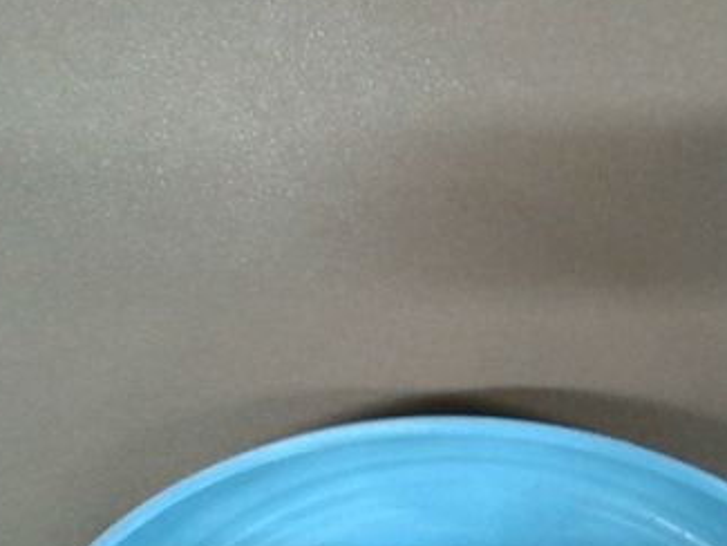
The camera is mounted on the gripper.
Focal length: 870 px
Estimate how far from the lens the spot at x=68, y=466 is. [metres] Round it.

0.19 metres

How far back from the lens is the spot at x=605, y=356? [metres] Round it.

0.16 metres

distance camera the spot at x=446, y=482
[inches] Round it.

6 inches

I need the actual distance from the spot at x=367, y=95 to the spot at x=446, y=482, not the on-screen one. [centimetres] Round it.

7 centimetres

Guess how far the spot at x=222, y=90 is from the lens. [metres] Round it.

0.17 metres

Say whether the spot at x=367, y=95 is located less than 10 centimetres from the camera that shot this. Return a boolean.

false

